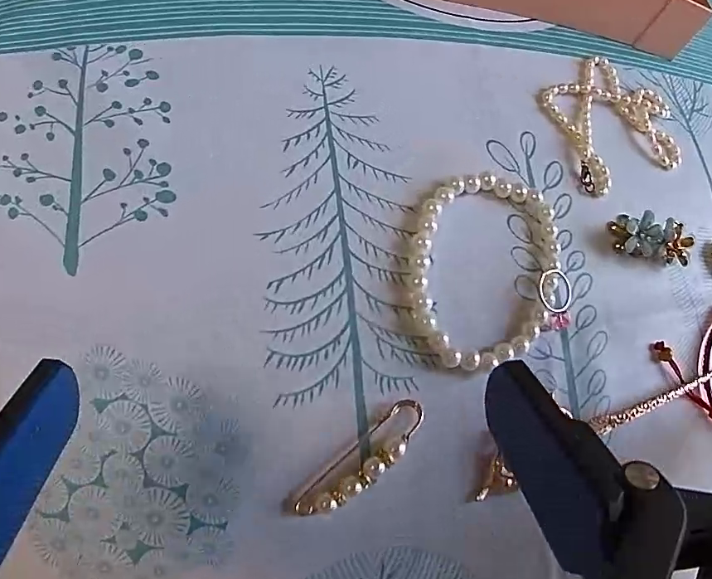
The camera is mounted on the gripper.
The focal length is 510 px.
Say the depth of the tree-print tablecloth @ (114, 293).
Approximately 16.3 cm.
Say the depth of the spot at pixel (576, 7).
Approximately 22.3 cm.
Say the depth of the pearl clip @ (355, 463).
Approximately 16.6 cm.
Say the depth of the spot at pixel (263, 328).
Approximately 17.1 cm.
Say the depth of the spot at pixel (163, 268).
Approximately 16.9 cm.
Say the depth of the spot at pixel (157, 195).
Approximately 17.5 cm.
